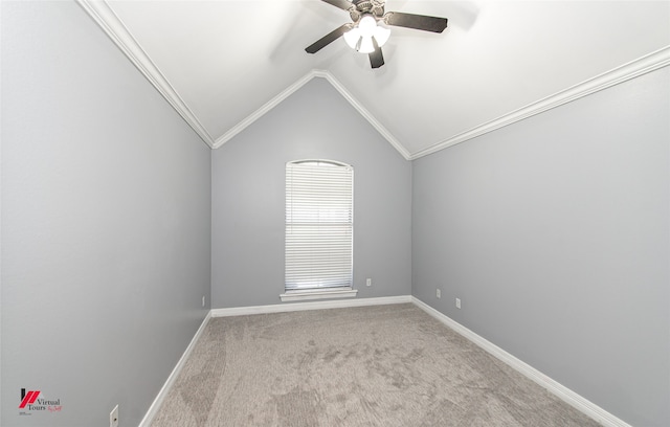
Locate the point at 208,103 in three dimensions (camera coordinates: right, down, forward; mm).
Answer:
(-1214, -1063, 2572)

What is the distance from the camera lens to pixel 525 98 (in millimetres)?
2287

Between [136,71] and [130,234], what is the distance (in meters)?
0.97

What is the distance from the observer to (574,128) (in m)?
2.01

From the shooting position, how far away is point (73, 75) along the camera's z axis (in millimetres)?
1104

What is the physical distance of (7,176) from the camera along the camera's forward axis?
82 centimetres

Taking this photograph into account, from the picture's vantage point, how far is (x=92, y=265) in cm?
122

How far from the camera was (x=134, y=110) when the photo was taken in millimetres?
1577

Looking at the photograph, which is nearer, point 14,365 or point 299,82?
point 14,365

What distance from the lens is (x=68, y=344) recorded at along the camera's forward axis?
42.4 inches

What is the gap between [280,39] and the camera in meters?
2.43

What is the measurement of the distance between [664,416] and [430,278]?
7.60ft

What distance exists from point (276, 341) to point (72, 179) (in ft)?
7.95

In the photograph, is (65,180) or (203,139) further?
(203,139)

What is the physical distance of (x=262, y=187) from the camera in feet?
12.3

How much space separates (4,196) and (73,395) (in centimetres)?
87

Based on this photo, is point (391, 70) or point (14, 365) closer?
point (14, 365)

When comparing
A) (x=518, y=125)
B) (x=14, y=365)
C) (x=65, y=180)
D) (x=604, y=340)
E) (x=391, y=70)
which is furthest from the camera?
(x=391, y=70)

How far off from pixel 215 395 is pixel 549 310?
273 cm

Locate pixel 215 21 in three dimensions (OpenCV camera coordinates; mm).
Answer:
(-785, -1258, 1750)

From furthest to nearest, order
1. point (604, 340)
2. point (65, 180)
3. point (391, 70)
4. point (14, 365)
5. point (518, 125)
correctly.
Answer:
point (391, 70)
point (518, 125)
point (604, 340)
point (65, 180)
point (14, 365)

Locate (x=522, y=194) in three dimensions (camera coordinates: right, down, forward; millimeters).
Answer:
(1705, -176, 2424)

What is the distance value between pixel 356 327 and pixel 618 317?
234cm
